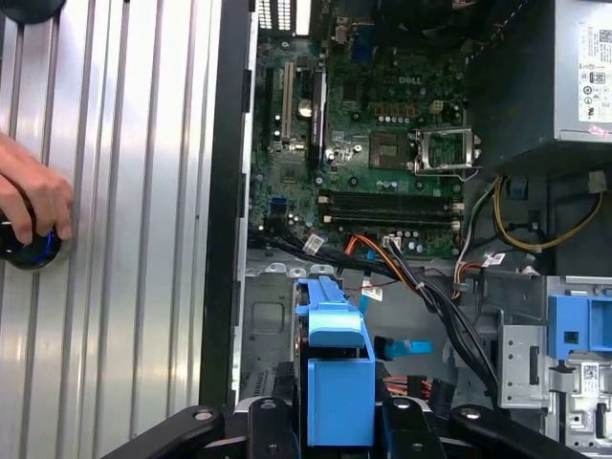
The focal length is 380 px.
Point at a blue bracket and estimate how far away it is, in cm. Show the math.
Location: (340, 382)
Edges: (308, 364), (374, 359)
Span in pixels = sqrt((374 - 308)^2 + (364 - 359)^2) = 66 px
Real span ≈ 1.9 cm
Distance from the camera = focal length * real span / span in pixels = 380 * 1.9 / 66 = 10.9 cm
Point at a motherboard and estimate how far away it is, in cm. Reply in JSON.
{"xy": [345, 104], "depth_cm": 42.9}
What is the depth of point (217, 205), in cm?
26.2
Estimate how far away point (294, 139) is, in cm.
42.4
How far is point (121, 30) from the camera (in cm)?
44.5
